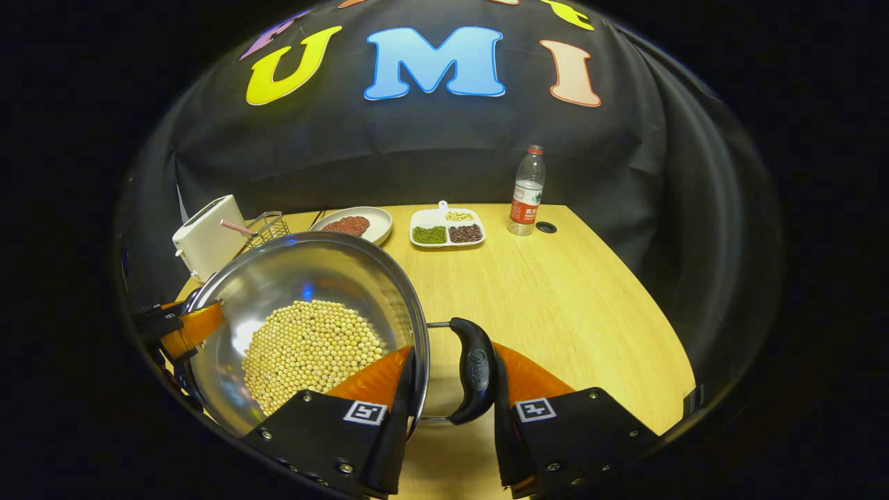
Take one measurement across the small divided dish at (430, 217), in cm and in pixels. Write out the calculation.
Physical size ≈ 16.6 cm
Opposite edges: (409, 224), (481, 222)
Size in pixels = √((481 − 409)² + (224 − 222)²) = 72 px
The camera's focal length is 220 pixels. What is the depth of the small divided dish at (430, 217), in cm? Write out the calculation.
Depth = focal length × physical size / size in pixels = 220 × 16.6 / 72 = 50.7 cm
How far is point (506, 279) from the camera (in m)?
0.38
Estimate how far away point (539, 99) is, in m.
0.41
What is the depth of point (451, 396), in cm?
21.5
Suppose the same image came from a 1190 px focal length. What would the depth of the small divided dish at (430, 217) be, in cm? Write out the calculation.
Depth = focal length × physical size / size in pixels = 1190 × 16.6 / 72 = 274.4 cm
